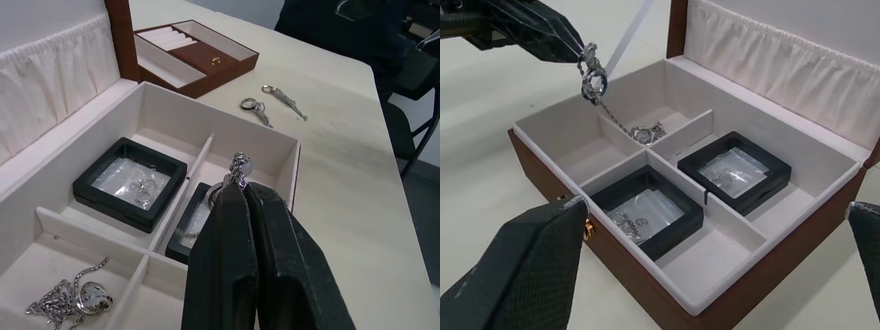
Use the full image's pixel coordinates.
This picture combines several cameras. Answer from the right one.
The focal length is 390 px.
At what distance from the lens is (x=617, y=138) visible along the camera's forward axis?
359 mm

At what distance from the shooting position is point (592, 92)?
27.2 centimetres

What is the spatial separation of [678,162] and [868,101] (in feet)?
0.494

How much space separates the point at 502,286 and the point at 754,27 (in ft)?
1.013

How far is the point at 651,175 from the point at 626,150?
0.052m

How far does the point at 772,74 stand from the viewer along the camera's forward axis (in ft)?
1.046

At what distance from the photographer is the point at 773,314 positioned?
0.238 meters

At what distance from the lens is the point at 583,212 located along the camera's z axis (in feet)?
0.326

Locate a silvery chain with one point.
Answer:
(594,79)

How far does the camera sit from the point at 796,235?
230mm

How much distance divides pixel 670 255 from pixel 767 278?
72 mm

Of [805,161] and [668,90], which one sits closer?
[805,161]

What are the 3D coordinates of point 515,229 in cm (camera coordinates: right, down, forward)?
(-2.8, 1.3, 7.7)

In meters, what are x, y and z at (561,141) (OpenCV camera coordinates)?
(-0.087, -0.020, 0.349)

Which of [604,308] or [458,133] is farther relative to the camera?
[458,133]

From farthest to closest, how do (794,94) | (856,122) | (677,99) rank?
1. (677,99)
2. (794,94)
3. (856,122)

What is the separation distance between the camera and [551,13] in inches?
10.22

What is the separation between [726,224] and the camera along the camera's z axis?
0.918ft
